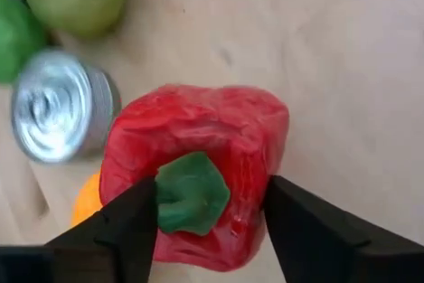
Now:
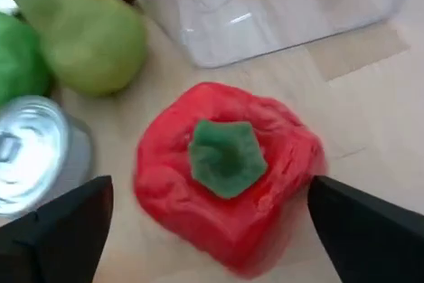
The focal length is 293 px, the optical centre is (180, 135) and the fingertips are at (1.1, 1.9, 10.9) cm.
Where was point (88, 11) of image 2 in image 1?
out of view
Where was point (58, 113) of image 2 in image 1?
[71, 60]
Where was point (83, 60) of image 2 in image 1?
[74, 1]
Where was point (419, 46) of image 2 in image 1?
out of view
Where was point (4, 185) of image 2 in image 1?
[47, 137]
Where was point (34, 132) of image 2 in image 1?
[57, 84]
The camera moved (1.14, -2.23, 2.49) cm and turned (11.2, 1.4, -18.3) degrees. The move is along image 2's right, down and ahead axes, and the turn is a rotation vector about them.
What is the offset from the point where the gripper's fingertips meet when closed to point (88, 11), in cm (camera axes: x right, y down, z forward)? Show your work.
In image 1: out of view, so can't triangulate
Estimated depth ≈ 18.5 cm
Right of the camera = (x - centre x) × depth / focal length = (88 - 180) × 18.5 / 293 = -5.8 cm
Down from the camera = (y - centre y) × depth / focal length = (11 - 135) × 18.5 / 293 = -7.8 cm
From the fingertips = (right, down, depth) - fingertips = (-5.8, -7.8, 18.5) - (1.1, 1.9, 10.9) = (-6.9, -9.7, 7.6) cm
Between the fingers? no
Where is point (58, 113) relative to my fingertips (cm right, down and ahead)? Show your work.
In image 1: (71, 60)
Lens distortion: small
Without the rotation = (71, 60) rotated by (-11.2, -1.4, 18.3) degrees = (87, 87)
Shift in x = 87 - 58 = 29 px
Pixels from centre = 87 - 180 = -93 px
Depth = (focal length × move right - pixels from centre × move ahead) / shift = (293 × 1.14 - (-93) × 2.49) / 29 = (334.02 - (-231.57)) / 29 = 565.59 / 29 = 19.5 cm
Right of the camera = (x - centre x) × depth / focal length = (58 - 180) × 19.5 / 293 = -8.1 cm
Down from the camera = (y - centre y) × depth / focal length = (113 - 135) × 19.5 / 293 = -1.5 cm
From the fingertips = (right, down, depth) - fingertips = (-8.1, -1.5, 19.5) - (1.1, 1.9, 10.9) = (-9.2, -3.4, 8.6) cm
Between the fingers? no
